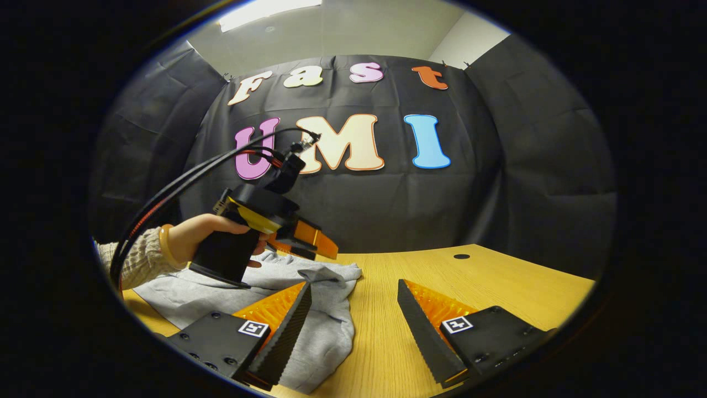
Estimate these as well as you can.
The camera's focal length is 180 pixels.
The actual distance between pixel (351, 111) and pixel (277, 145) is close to 39 cm.
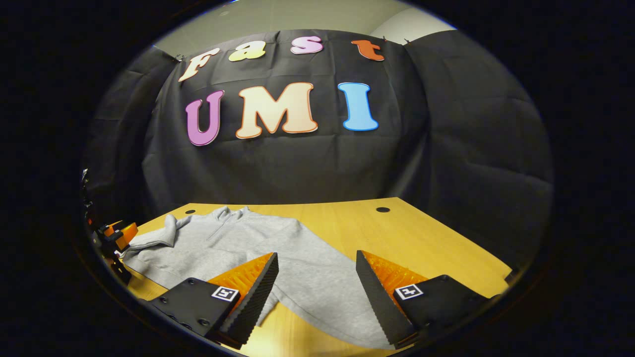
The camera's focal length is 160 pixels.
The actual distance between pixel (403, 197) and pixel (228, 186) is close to 97 cm.
